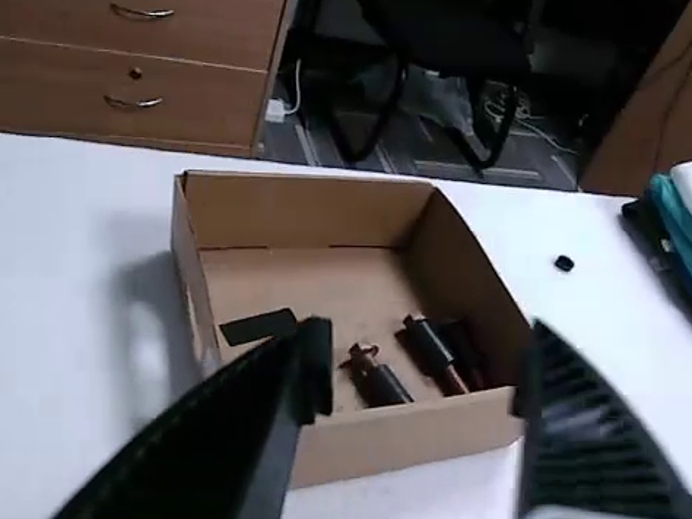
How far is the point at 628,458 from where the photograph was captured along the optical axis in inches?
3.53

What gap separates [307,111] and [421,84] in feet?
2.26

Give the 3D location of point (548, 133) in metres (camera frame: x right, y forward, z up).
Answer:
(0.791, 2.539, 0.491)

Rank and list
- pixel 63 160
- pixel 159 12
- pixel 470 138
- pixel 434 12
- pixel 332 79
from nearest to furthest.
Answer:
1. pixel 63 160
2. pixel 159 12
3. pixel 434 12
4. pixel 332 79
5. pixel 470 138

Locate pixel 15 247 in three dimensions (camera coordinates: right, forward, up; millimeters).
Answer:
(-202, 412, 7)

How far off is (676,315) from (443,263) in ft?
0.82

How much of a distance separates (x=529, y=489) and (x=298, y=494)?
0.935 ft

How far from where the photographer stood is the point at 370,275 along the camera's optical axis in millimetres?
484

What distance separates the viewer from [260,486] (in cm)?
9.2

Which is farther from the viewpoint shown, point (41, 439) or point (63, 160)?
point (63, 160)

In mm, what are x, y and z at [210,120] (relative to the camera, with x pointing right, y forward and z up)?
(-252, 1228, 259)

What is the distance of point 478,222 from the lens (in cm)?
58.8

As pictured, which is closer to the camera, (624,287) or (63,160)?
(63,160)

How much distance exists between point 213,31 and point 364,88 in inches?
39.20

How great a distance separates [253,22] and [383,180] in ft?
2.51

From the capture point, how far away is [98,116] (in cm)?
114.5

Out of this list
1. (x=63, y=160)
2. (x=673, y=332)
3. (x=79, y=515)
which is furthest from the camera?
(x=673, y=332)

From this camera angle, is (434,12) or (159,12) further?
(434,12)

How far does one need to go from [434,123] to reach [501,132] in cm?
28.5

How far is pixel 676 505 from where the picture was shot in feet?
0.27

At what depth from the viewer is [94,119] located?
114.4 centimetres

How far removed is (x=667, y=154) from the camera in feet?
6.73

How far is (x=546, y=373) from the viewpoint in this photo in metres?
0.11
